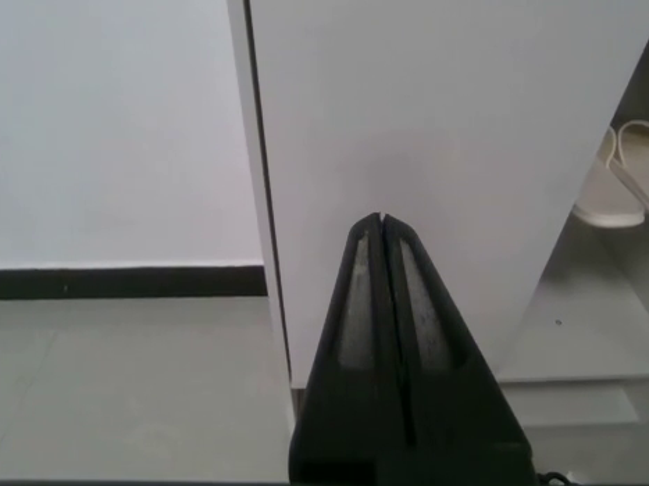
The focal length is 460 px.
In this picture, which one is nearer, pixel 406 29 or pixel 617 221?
pixel 406 29

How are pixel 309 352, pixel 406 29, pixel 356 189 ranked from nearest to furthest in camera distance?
pixel 406 29, pixel 356 189, pixel 309 352

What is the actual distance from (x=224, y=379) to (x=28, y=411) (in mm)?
279

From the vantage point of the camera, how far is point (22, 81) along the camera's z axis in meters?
0.567

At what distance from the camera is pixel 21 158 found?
2.104ft

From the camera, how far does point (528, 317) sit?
604mm

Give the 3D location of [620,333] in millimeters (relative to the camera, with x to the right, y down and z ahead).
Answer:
(393, 121, 584)

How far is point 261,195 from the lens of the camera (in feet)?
1.056

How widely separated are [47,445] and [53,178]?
37.1 cm

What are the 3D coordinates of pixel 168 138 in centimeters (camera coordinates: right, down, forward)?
(-20.6, -13.9, 61.7)

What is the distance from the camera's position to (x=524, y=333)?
0.584 meters

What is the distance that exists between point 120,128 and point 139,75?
0.275 ft

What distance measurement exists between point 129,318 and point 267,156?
0.591 meters

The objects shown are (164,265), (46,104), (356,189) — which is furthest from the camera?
(164,265)

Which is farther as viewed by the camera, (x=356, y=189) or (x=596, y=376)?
(x=596, y=376)

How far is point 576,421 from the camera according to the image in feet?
2.045

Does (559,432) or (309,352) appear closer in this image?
(309,352)

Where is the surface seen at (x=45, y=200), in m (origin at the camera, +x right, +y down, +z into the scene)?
(-0.411, -0.062, 0.689)

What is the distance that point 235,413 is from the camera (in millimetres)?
663

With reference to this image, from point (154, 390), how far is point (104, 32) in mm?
488

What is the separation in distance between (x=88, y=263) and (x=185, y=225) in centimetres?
19.4

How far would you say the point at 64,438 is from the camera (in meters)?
0.643

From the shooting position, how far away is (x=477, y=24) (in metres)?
0.254
